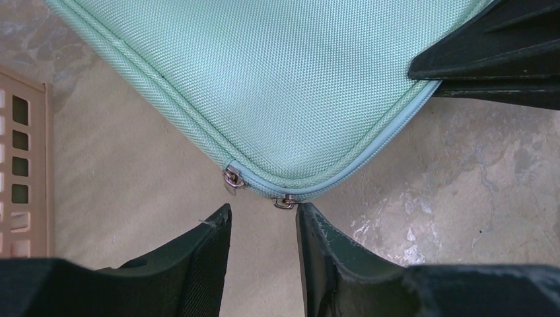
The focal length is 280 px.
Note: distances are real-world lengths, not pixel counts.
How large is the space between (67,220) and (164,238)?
83 millimetres

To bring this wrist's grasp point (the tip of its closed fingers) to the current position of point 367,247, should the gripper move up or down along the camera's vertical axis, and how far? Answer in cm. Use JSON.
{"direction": "down", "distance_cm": 4.3}

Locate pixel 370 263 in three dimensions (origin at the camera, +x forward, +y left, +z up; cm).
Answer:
(7.5, -2.3, -2.7)

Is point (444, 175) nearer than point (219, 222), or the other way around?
point (219, 222)

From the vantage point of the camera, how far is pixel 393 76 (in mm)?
152

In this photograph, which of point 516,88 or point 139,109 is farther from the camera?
point 139,109

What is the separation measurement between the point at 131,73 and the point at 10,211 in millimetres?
143

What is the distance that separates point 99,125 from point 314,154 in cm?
20.2

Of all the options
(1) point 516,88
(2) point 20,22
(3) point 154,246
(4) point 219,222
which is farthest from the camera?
(2) point 20,22

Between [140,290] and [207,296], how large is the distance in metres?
0.051

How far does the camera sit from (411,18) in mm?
157

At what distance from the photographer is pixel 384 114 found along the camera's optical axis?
14.8 centimetres

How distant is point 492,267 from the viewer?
0.112 ft

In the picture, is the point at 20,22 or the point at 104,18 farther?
the point at 20,22

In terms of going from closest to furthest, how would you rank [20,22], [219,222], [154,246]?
[219,222]
[154,246]
[20,22]

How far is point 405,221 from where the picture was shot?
225mm

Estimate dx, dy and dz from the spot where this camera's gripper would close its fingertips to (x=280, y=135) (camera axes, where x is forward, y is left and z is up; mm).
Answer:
(-1, -6, 38)

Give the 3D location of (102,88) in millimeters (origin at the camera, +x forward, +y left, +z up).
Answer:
(249, 161, 64)

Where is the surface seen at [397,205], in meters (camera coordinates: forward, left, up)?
(0.227, -0.091, -0.036)

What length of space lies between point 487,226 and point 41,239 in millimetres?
348

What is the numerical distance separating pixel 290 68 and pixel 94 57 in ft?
0.685

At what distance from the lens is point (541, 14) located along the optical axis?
0.407 feet

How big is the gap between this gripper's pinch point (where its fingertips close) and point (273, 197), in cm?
0.6

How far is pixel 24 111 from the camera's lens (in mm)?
221

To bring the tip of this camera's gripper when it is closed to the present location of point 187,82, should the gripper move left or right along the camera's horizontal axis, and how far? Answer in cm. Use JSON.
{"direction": "left", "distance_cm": 4.3}

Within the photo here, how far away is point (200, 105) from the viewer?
0.489 feet

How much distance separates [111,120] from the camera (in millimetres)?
244
